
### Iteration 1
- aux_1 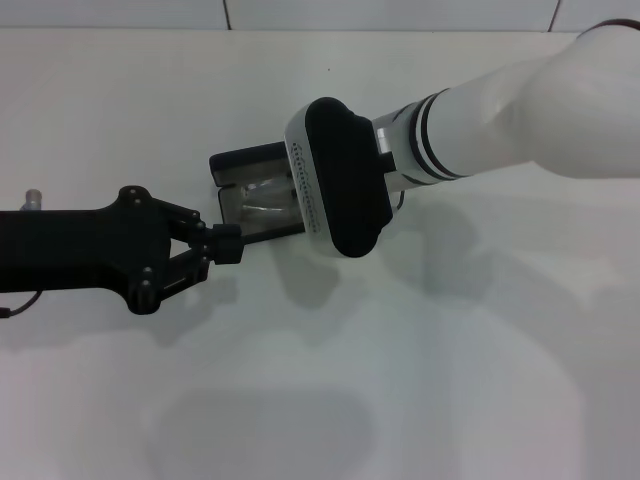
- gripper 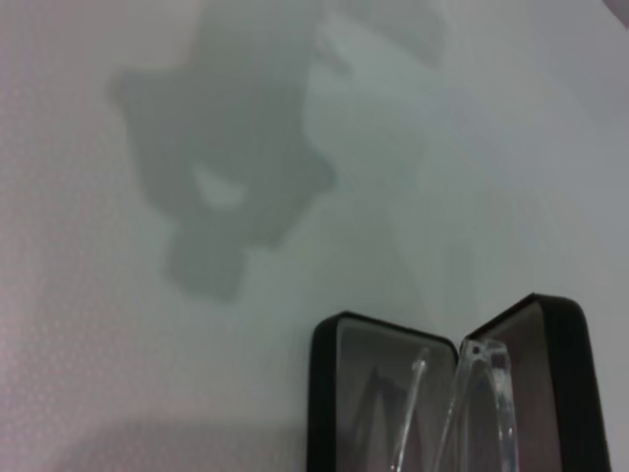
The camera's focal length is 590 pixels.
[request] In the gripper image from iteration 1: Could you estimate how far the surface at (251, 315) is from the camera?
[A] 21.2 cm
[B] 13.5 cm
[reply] A
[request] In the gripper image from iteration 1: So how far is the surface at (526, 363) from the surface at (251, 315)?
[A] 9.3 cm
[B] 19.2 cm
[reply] A

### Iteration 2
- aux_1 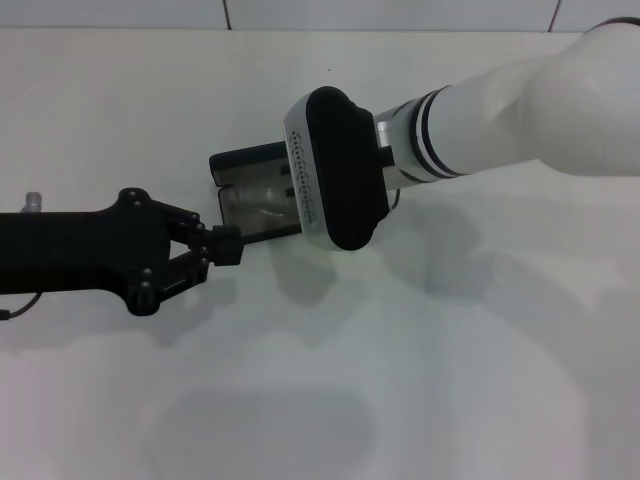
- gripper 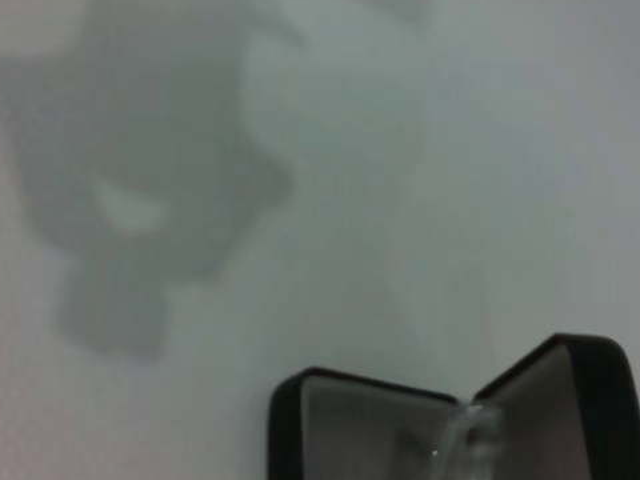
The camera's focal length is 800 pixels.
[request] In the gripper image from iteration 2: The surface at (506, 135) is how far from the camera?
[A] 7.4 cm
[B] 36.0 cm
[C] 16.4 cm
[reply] B
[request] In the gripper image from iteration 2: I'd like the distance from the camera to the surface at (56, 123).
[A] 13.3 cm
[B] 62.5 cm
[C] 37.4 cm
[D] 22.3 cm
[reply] D
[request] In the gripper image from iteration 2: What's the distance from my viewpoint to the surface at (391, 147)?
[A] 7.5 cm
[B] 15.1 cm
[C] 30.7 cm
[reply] C
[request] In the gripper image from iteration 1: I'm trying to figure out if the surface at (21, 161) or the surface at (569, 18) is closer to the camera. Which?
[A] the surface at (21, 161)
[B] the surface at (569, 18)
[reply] A
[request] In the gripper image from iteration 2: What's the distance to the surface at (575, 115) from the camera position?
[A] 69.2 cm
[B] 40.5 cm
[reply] B
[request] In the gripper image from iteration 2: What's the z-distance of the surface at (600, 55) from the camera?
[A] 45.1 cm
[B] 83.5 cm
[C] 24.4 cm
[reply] A
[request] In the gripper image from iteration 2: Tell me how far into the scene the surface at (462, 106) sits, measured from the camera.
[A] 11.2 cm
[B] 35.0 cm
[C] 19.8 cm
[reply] B
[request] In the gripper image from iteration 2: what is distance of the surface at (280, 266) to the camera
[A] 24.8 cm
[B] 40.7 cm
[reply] A
